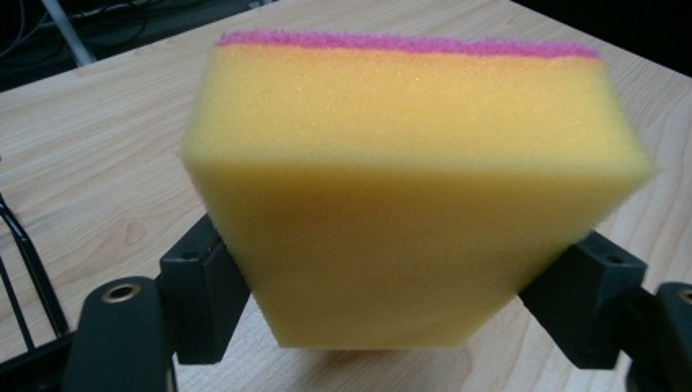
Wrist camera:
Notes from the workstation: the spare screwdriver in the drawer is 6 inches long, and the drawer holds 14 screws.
What's the depth of the sponge @ (416, 188) in this frame, in metres?
0.048 m

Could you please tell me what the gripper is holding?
A yellow sponge with a pink layer

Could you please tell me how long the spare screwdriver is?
6 inches

camera to the surface at (72, 141) distance pls
[metres]
0.232 m

What distance separates the surface at (177, 22) from the camera, in metres?
1.560 m

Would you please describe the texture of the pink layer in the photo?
The pink layer looks rough and fibrous, like a scouring pad.

which is deeper the surface at (439, 271) or the surface at (527, 329)
The surface at (527, 329)

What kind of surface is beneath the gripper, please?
A light wood-grain tabletop

